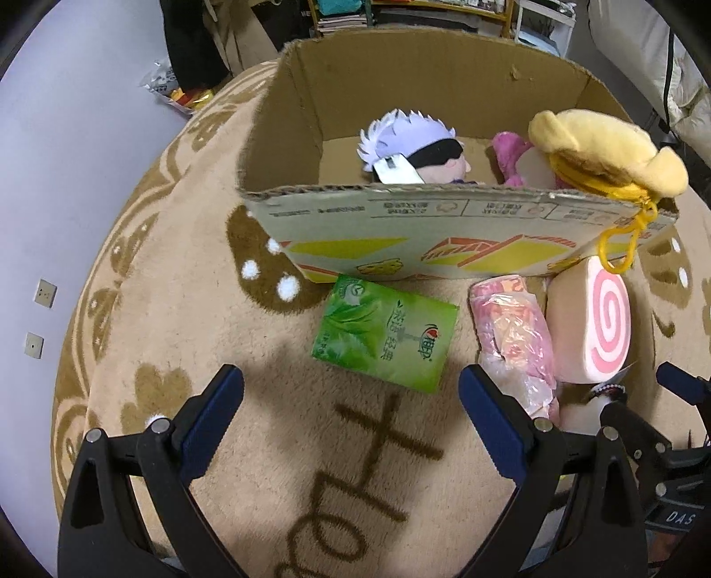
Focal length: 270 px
Q: When you look at this picture and think about how far things are from the camera, which would you say is nearer, pixel (235, 347) or the box at pixel (445, 231)?
A: The box at pixel (445, 231)
Q: Determine the distance from the green packet at pixel (385, 332) to the box at pixel (445, 231).
A: 6.4 centimetres
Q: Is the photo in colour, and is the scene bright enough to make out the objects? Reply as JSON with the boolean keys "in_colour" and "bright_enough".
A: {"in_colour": true, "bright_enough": true}
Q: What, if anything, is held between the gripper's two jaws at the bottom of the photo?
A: The jaws are open and aren't holding anything.
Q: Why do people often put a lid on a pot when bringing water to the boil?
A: A lid keeps heat and steam in, so the water boils sooner.
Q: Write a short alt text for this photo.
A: An open gripper over a tan patterned blanket, with a green packet and other items beside a cardboard box of plush toys.
Q: Find the depth of the green packet at pixel (385, 332).
A: 15.0 centimetres
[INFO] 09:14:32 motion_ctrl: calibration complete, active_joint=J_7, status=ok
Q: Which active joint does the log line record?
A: The log line records J_7 as the active joint.
